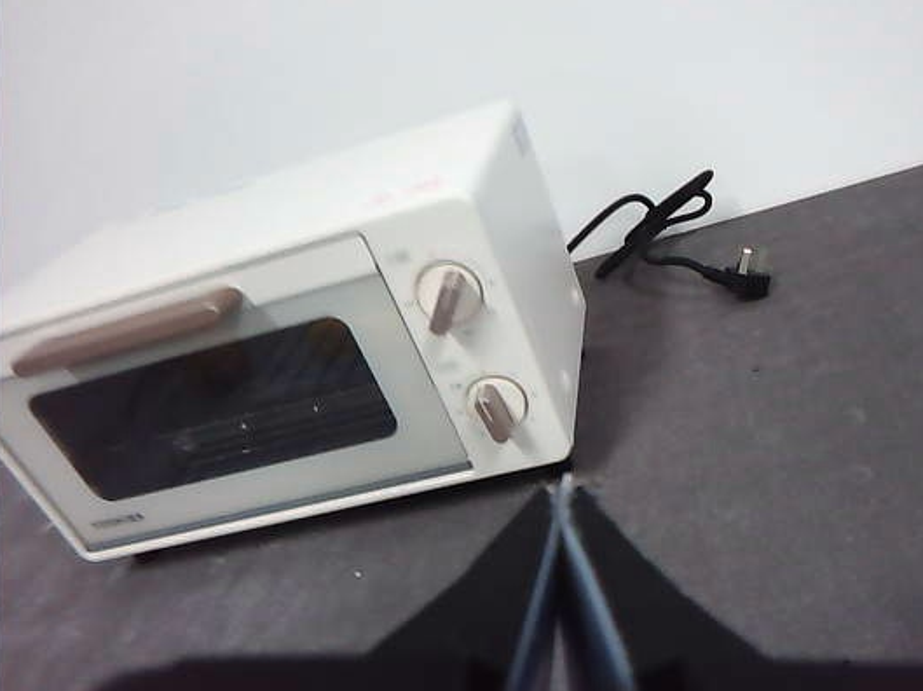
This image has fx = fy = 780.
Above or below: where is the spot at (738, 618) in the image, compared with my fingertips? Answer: Below.
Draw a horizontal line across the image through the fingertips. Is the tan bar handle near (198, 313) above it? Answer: Yes.
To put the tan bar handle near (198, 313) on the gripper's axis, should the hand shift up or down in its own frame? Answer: Down.
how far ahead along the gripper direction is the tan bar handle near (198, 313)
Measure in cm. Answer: Around 29.1 cm.
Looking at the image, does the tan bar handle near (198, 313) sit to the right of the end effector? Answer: No.
